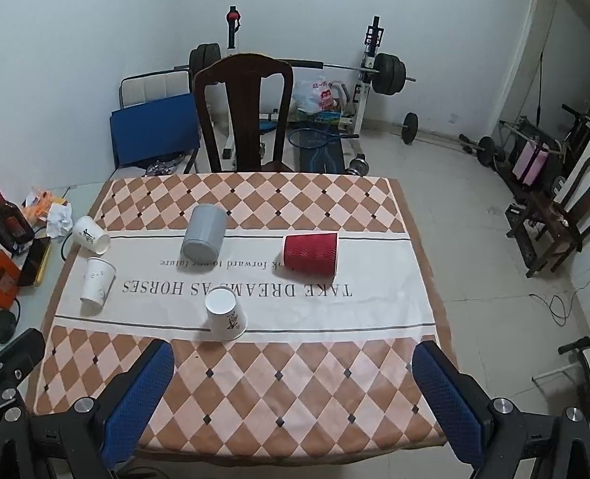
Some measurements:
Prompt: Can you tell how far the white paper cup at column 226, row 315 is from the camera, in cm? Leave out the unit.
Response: 40.3

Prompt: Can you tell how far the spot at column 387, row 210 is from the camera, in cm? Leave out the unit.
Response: 67.2

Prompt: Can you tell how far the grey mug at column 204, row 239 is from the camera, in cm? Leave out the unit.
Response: 51.0

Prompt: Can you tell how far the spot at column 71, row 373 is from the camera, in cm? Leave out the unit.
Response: 36.3

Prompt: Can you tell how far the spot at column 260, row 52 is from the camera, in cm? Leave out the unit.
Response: 180.9

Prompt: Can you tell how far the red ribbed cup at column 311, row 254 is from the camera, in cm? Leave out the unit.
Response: 50.3

